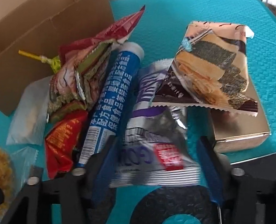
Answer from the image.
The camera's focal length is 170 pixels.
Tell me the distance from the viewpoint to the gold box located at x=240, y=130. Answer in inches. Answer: Approximately 3.9 in.
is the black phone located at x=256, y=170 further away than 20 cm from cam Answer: No
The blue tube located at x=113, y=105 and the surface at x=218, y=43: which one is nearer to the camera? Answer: The surface at x=218, y=43 is the nearer one.
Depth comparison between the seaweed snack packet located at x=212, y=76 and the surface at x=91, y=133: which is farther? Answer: the surface at x=91, y=133
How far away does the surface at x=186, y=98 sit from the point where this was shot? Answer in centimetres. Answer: 10.1 cm from the camera.
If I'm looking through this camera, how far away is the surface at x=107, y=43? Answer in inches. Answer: Around 5.7 in.
